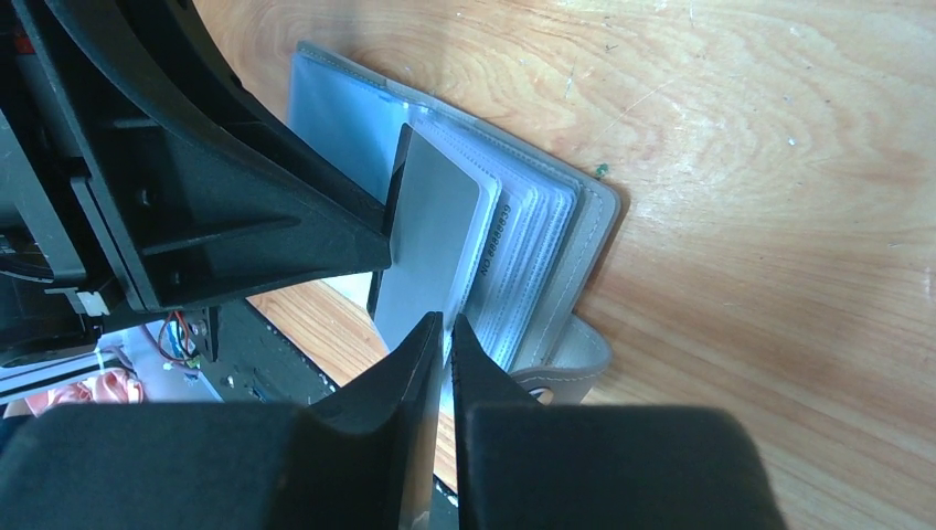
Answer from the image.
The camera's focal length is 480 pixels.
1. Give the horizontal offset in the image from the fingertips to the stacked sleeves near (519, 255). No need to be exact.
Right 2 centimeters.
